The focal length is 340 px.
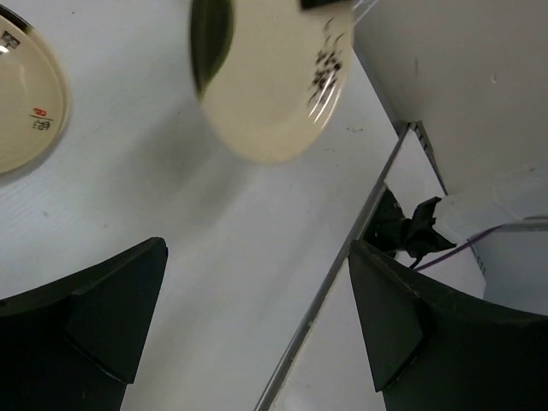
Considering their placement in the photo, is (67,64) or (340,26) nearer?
(340,26)

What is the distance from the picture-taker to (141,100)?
0.381 metres

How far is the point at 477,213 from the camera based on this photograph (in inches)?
18.68

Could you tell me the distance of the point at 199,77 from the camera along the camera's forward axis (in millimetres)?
173

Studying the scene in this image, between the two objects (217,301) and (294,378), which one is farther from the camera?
(294,378)

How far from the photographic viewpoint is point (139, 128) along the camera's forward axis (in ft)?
1.240

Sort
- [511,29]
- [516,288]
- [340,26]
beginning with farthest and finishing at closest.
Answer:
[516,288]
[511,29]
[340,26]

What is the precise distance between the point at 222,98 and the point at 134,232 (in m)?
0.229

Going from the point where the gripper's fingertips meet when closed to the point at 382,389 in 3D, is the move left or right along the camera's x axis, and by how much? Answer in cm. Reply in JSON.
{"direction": "right", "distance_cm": 4.2}

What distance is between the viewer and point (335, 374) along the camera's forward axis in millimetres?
549

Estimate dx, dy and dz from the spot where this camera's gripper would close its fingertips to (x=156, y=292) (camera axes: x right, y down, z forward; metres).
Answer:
(-0.041, 0.018, -0.010)

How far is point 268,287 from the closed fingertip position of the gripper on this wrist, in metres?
0.343

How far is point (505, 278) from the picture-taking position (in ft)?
3.368

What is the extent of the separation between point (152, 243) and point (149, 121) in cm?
28.7

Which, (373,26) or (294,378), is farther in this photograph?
(373,26)

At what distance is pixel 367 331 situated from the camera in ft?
0.395

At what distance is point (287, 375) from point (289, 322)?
2.91 inches

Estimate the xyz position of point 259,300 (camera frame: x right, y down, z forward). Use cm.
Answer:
(-1.1, 12.7, 46.8)

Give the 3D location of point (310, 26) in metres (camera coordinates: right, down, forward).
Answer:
(0.030, -0.127, 0.233)

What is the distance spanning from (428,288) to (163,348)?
0.352 m

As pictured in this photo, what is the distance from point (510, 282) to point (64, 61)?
4.069 ft

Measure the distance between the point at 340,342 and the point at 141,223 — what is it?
386 mm

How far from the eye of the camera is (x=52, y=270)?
1.024ft

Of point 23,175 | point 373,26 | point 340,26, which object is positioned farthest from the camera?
point 373,26

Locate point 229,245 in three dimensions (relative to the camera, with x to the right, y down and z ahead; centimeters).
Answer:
(-5.1, 4.8, 44.2)

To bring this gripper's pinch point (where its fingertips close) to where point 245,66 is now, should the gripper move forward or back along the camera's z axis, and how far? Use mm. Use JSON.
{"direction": "forward", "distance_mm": 50}

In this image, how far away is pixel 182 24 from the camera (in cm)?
42.5
